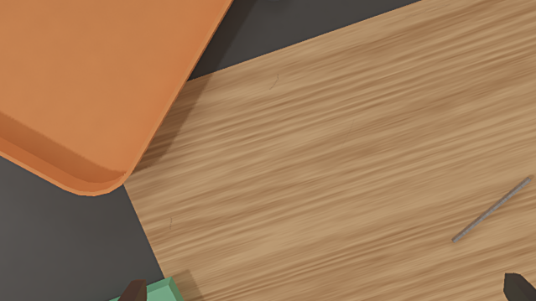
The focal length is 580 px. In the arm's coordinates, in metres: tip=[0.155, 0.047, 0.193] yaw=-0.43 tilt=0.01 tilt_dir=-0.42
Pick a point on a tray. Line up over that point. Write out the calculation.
Tray: pixel (80, 36)
Going straight down, the gripper lands at: (299, 116)
Offset right in the picture ≈ -0.108 m
Offset up in the picture ≈ 0.042 m
Picture right, in the arm's axes = (cos(yaw), sin(yaw)) = (cos(-0.43), sin(-0.43)) = (0.909, -0.417)
Picture up, in the arm's axes = (-sin(yaw), cos(yaw)) = (0.417, 0.909)
Move = offset right × picture right + offset up × picture up = -0.108 × (0.909, -0.417) + 0.042 × (0.417, 0.909) = (-0.081, 0.083) m
New position = tip + move = (0.155, 0.047) + (-0.081, 0.083) = (0.074, 0.130) m
Length of the move = √((-0.081)² + 0.083²) = 0.116 m
Lined up to begin with (within 0.02 m)? 0.116 ≥ 0.02, so no
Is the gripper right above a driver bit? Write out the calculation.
Driver bit: pixel (491, 210)
Going straight down, the gripper lands at: (299, 116)
Offset right in the picture ≈ 0.105 m
Offset up in the picture ≈ -0.053 m
Picture right, in the arm's axes = (cos(yaw), sin(yaw)) = (cos(-0.43), sin(-0.43)) = (0.909, -0.417)
Picture up, in the arm's axes = (-sin(yaw), cos(yaw)) = (0.417, 0.909)
Move = offset right × picture right + offset up × picture up = 0.105 × (0.909, -0.417) + (-0.053) × (0.417, 0.909) = (0.073, -0.092) m
New position = tip + move = (0.155, 0.047) + (0.073, -0.092) = (0.228, -0.045) m
Length of the move = √(0.073² + (-0.092)²) = 0.117 m
Lined up (within 0.02 m)? 0.117 ≥ 0.02, so no
